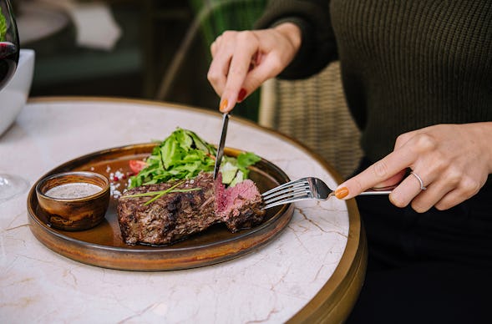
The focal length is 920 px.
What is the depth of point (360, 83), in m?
1.251
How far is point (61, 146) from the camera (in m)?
1.096
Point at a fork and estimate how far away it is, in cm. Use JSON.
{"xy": [308, 192], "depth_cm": 88.5}
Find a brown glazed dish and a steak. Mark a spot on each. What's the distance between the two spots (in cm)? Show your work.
Brown glazed dish: at (148, 255), depth ~ 81.8 cm
Steak: at (186, 210), depth ~ 85.8 cm
Offset in the image plane ~ 5.0 cm
Depth offset = 85.8 - 81.8 = 4.0 cm
Total distance = sqrt(offset in the image plane**2 + depth offset**2) = sqrt(5.0**2 + 4.0**2) = 6.4 cm
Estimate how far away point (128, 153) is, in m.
1.040
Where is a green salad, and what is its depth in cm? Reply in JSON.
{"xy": [187, 161], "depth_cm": 96.3}
